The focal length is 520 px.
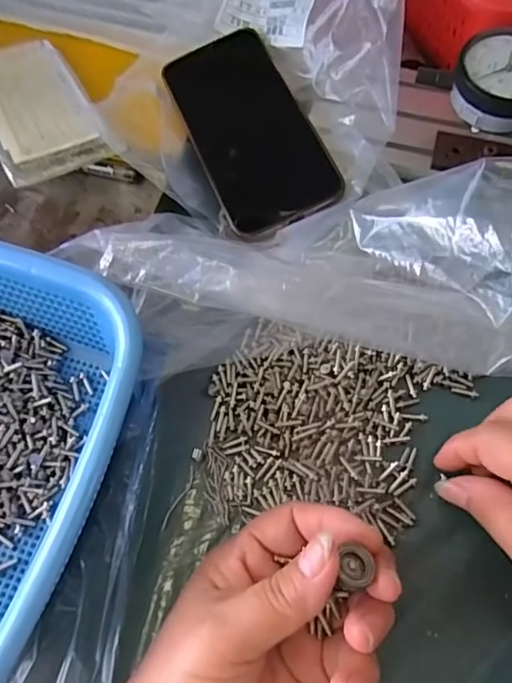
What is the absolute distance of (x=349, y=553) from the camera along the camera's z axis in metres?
0.216

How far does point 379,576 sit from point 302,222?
20.3 cm

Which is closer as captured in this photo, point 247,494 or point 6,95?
point 247,494

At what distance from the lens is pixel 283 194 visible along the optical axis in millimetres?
333

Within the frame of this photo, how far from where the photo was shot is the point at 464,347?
0.312 m

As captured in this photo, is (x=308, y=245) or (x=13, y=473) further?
(x=308, y=245)

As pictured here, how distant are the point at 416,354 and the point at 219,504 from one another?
5.63 inches

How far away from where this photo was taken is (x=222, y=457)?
293mm

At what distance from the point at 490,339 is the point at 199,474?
189mm

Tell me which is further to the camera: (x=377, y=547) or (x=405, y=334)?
(x=405, y=334)

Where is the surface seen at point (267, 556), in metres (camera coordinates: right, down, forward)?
(0.005, 0.097, 0.235)

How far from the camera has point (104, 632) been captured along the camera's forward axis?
0.256m

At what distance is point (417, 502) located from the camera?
0.926 feet

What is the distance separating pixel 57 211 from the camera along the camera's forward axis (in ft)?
1.116

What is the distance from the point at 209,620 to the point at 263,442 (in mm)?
105

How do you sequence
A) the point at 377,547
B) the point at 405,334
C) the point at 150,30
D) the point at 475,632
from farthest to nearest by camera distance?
the point at 150,30 > the point at 405,334 > the point at 475,632 > the point at 377,547

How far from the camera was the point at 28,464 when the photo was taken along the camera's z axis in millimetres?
279

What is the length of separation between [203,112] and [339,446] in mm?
243

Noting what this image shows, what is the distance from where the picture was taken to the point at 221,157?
13.66 inches

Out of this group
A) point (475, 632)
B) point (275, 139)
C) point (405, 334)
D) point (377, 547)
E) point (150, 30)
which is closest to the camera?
point (377, 547)

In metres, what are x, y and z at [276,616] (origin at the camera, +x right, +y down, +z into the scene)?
(0.008, 0.106, 0.201)

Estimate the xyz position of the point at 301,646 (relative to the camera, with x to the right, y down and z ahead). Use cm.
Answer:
(2.0, 13.4, 22.8)
